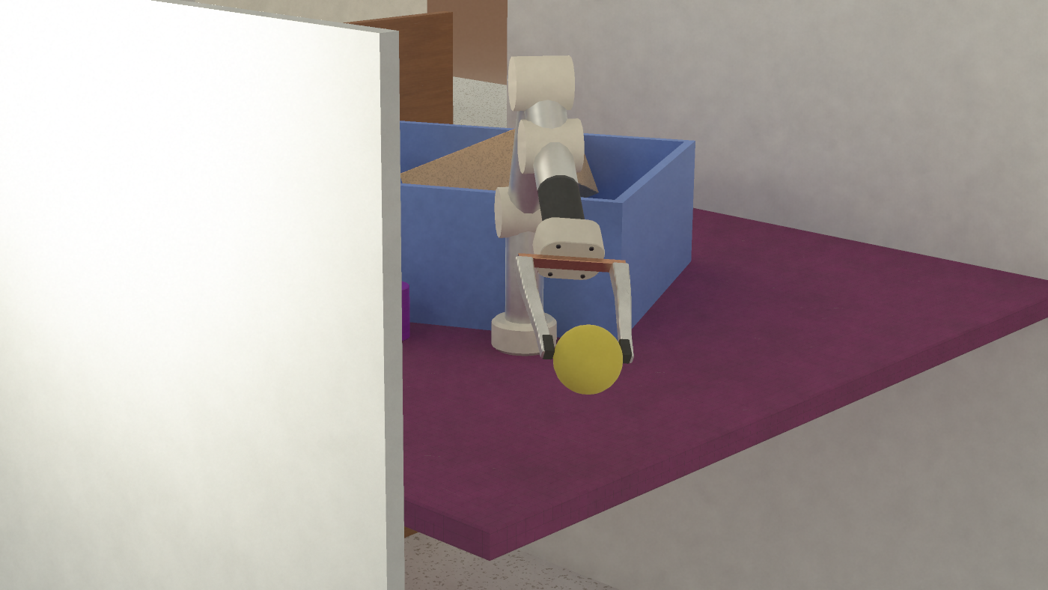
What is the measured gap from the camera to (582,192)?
7.774ft

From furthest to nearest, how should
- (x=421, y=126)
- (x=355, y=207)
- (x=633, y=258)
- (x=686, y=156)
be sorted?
(x=421, y=126)
(x=686, y=156)
(x=633, y=258)
(x=355, y=207)

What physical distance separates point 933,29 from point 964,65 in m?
0.068

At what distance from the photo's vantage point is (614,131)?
283.5 cm

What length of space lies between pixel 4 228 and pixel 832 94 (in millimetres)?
1263

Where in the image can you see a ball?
(588, 359)

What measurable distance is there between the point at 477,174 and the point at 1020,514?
35.88 inches

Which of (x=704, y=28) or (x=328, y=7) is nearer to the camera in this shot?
(x=704, y=28)

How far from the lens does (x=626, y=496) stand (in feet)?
5.532

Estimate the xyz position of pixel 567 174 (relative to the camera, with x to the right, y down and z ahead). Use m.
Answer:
(0.046, -0.125, 1.826)

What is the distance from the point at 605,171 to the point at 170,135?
995 millimetres

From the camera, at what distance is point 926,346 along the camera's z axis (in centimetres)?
207.5

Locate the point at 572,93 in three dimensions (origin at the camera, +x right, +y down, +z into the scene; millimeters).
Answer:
(51, -213, 1858)

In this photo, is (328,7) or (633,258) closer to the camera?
(633,258)

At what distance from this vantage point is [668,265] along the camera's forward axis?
2298 millimetres

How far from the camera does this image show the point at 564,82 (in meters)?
1.853

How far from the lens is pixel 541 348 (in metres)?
1.669

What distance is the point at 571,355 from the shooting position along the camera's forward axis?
1648 millimetres
